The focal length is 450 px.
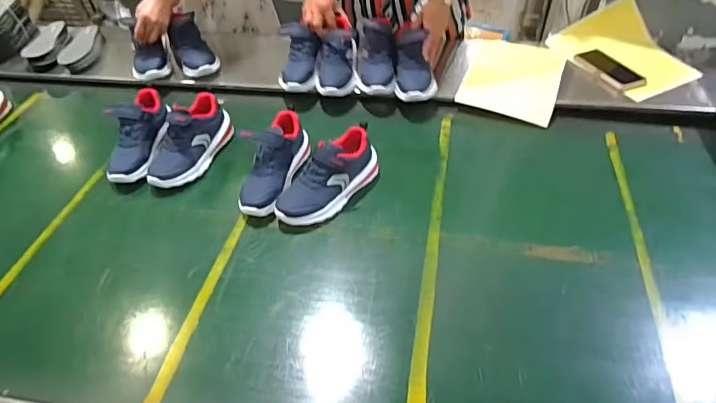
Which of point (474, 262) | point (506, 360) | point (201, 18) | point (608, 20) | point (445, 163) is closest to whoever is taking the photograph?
point (506, 360)

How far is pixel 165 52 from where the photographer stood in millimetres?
1127

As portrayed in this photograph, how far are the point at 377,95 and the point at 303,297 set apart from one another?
50.1 cm

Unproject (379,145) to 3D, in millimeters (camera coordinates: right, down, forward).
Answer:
(60, -154, 1225)

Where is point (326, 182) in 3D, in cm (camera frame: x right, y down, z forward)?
(-5.6, -3.3, 78.9)

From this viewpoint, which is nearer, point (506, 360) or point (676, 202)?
point (506, 360)

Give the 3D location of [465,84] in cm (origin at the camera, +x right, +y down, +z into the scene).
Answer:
(25.4, -27.6, 105.6)

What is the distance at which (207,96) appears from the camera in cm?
92.9

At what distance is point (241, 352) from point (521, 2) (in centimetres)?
144.6

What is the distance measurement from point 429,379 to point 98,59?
1190mm

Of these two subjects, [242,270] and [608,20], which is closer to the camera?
[242,270]

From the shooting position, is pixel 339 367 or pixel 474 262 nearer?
pixel 339 367

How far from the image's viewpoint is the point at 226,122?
3.169 ft

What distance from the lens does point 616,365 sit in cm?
61.4

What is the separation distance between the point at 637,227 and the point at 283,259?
613mm

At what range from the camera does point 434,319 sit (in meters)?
0.671

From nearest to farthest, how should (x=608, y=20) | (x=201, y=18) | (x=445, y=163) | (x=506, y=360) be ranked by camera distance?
1. (x=506, y=360)
2. (x=445, y=163)
3. (x=608, y=20)
4. (x=201, y=18)

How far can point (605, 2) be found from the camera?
41.84 inches

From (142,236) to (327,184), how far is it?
1.139ft

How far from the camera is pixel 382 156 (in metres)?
1.143

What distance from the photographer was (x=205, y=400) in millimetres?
600

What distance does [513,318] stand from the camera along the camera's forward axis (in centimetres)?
67.0

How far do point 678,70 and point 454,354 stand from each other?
889 millimetres
